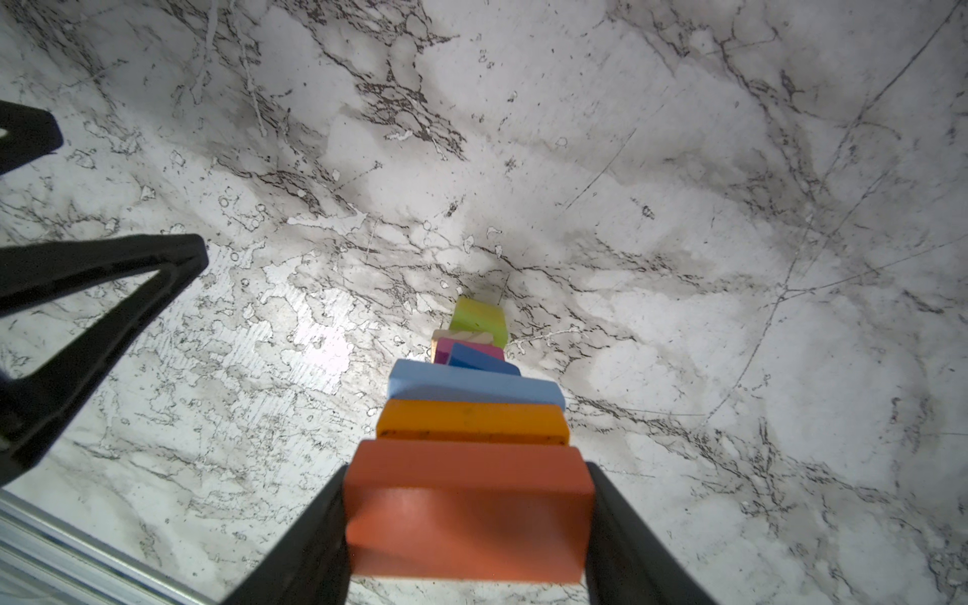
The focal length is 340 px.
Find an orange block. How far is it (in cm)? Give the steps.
Location: (465, 511)
Edges: (345, 506), (591, 515)
Span in pixels = sqrt((591 - 345)^2 + (515 - 506)^2) = 246 px
Actual span: about 5.9 cm
Depth = focal length * actual span / span in pixels = 340 * 5.9 / 246 = 8.2 cm
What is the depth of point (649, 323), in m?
0.21
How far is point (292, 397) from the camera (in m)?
0.23
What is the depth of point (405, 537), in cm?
8.3
